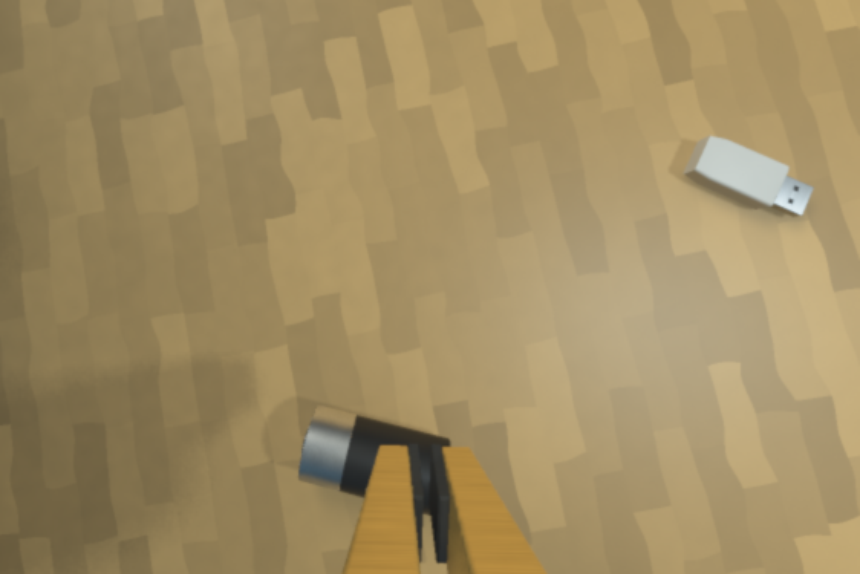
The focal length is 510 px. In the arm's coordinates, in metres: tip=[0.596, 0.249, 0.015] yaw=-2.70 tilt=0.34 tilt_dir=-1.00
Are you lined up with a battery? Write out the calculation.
Battery: pixel (354, 450)
Where the gripper would land: (413, 387)
Offset right in the picture ≈ -0.021 m
Offset up in the picture ≈ -0.016 m
Picture right, in the arm's axes = (cos(yaw), sin(yaw)) = (cos(-2.70), sin(-2.70)) = (-0.904, -0.427)
Picture up, in the arm's axes = (-sin(yaw), cos(yaw)) = (0.427, -0.904)
Move = offset right × picture right + offset up × picture up = -0.021 × (-0.904, -0.427) + (-0.016) × (0.427, -0.904) = (0.012, 0.023) m
Target = tip + move = (0.596, 0.249) + (0.012, 0.023) = (0.608, 0.272) m
Distance to move = √(0.012² + 0.023²) = 0.026 m
Lined up (within 0.02 m)? 0.026 ≥ 0.02, so no
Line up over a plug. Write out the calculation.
Plug: pixel (745, 176)
Where the gripper would land: (413, 387)
Offset right in the picture ≈ 0.123 m
Offset up in the picture ≈ 0.081 m
Picture right, in the arm's axes = (cos(yaw), sin(yaw)) = (cos(-2.70), sin(-2.70)) = (-0.904, -0.427)
Picture up, in the arm's axes = (-sin(yaw), cos(yaw)) = (0.427, -0.904)
Move = offset right × picture right + offset up × picture up = 0.123 × (-0.904, -0.427) + 0.081 × (0.427, -0.904) = (-0.077, -0.126) m
Target = tip + move = (0.596, 0.249) + (-0.077, -0.126) = (0.519, 0.123) m
Distance to move = √((-0.077)² + (-0.126)²) = 0.148 m
Lined up before the move (within 0.02 m)? 0.148 ≥ 0.02, so no
